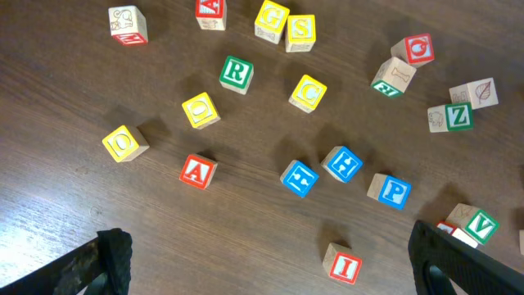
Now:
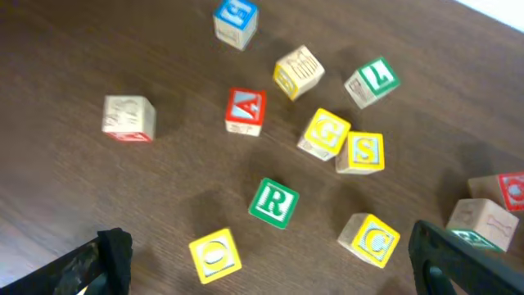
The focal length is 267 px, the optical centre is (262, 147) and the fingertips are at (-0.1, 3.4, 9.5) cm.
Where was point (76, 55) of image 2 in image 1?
out of view
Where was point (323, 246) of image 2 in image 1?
[279, 106]
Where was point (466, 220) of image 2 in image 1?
[380, 75]
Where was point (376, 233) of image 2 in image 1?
[309, 87]
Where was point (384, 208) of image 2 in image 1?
[324, 76]
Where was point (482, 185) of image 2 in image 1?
[398, 49]
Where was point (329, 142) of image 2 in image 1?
[274, 25]
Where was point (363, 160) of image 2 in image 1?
[300, 36]
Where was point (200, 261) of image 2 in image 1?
[190, 114]
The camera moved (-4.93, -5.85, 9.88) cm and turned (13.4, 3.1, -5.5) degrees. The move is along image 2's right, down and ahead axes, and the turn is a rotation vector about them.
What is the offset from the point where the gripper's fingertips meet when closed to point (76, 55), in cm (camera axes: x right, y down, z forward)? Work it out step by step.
Match in image 1: out of view, so can't triangulate
Estimated depth ≈ 25.2 cm
Right of the camera ≈ -17.8 cm
Down from the camera ≈ -8.9 cm
From the fingertips = (right, down, depth) - fingertips = (-17.8, -8.9, 25.2) - (-0.1, 3.4, 9.5) = (-17.7, -12.3, 15.7) cm
Between the fingers? no
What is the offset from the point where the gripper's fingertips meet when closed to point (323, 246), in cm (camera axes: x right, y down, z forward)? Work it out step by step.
Match in image 1: (279, 106)
Lens distortion: small
Without the rotation = (279, 106) rotated by (-13.4, -3.1, 5.5) degrees = (265, 170)
Disparity in y = 170 - 246 = -76 px
Pixels from centre = 170 - 147 = 23 px
Depth = (focal length · move down - pixels from centre · move ahead) / disparity = (267 · (-5.85) - 23 · 9.88) / (-76) = (-1561.95 - 227.24) / (-76) = -1789.19 / (-76) = 23.5 cm
Right of the camera = (x - centre x) · depth / focal length = (323 - 262) · 23.5 / 267 = 5.4 cm
Down from the camera = (y - centre y) · depth / focal length = (246 - 147) · 23.5 / 267 = 8.7 cm
From the fingertips = (right, down, depth) - fingertips = (5.4, 8.7, 23.5) - (-0.1, 3.4, 9.5) = (5.5, 5.3, 14.0) cm
Between the fingers? no
